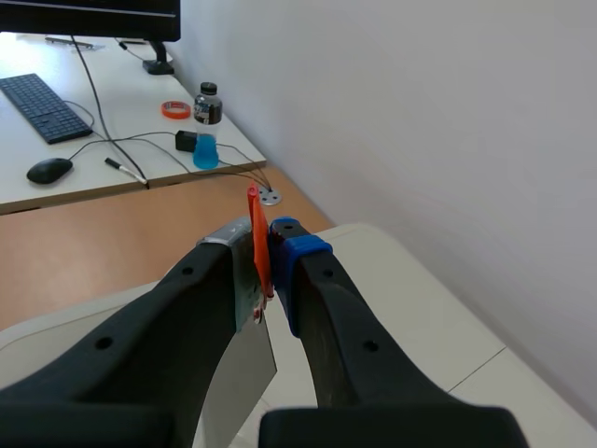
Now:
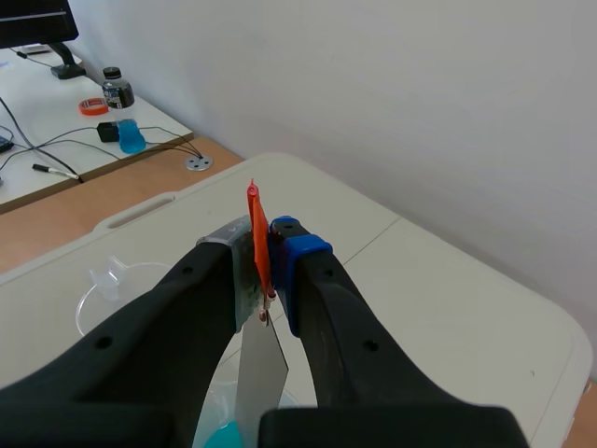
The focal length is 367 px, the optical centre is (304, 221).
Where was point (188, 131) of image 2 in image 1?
[262, 158]
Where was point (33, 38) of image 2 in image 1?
[138, 33]
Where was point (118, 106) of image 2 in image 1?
[205, 122]
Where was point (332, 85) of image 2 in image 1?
[444, 165]
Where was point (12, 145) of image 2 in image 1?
[91, 132]
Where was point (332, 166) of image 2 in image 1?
[415, 244]
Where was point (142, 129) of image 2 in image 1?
[218, 145]
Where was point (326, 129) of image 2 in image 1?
[420, 205]
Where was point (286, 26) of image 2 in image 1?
[409, 91]
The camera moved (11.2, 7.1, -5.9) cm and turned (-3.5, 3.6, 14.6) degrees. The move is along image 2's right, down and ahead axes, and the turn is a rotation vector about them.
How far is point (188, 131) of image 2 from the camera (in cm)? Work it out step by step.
Same point in image 1: (262, 158)
Lens distortion: small
Without the rotation = (262, 158) rotated by (3.5, -3.6, -14.6) degrees = (220, 150)
Shift in x = 220 - 188 = 32 px
Pixels from centre = 220 - 304 = -84 px
Depth = (focal length * move right - pixels from centre * move ahead) / shift = (367 * 11.2 - (-84) * (-5.9)) / 32 = (4110.4 - 495.6) / 32 = 3614.8 / 32 = 113.0 cm
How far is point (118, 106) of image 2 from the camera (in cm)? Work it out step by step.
Same point in image 1: (205, 122)
Lens distortion: small
Without the rotation = (205, 122) rotated by (3.5, -3.6, -14.6) degrees = (152, 128)
Shift in x = 152 - 118 = 34 px
Pixels from centre = 152 - 304 = -152 px
Depth = (focal length * move right - pixels from centre * move ahead) / shift = (367 * 11.2 - (-152) * (-5.9)) / 34 = (4110.4 - 896.8) / 34 = 3213.6 / 34 = 94.5 cm
